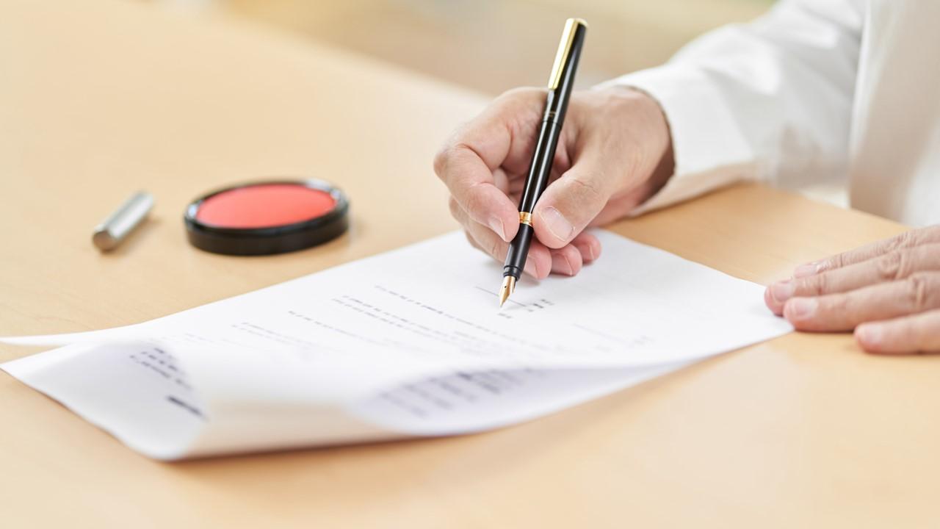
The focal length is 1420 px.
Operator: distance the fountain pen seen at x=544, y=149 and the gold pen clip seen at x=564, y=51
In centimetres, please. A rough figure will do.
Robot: 6 centimetres.
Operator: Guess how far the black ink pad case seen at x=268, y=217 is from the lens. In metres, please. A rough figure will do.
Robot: 0.67 metres.
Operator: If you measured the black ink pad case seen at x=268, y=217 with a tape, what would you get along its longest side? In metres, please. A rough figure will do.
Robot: 0.08 metres.
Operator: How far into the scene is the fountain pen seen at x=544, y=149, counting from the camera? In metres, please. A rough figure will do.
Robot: 0.62 metres.
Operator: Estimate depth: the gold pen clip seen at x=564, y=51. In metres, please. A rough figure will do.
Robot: 0.65 metres.
